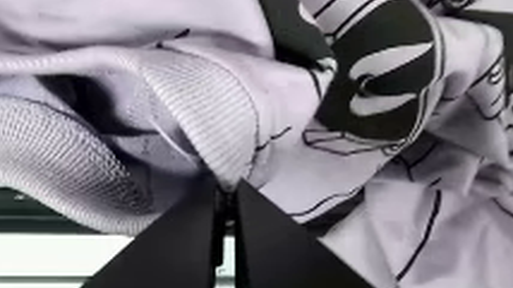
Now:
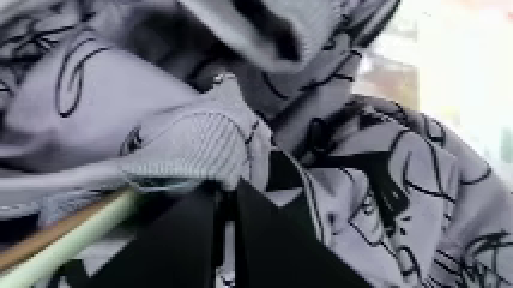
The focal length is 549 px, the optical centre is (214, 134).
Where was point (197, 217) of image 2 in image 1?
on the gripper
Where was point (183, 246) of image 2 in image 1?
on the gripper
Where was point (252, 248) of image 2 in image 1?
on the gripper
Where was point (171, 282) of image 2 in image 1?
on the gripper
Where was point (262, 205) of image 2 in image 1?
on the gripper
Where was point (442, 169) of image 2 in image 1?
out of view
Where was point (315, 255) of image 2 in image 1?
on the gripper
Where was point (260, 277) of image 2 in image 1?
on the gripper
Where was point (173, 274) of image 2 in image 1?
on the gripper
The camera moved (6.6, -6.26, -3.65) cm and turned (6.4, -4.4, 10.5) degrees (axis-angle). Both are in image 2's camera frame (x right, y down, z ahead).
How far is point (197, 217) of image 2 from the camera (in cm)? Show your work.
In image 1: it moves with the camera, so can't triangulate
Depth by eye ≈ 13.2 cm
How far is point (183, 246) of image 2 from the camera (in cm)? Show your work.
In image 1: it moves with the camera, so can't triangulate
Depth by eye ≈ 11.7 cm
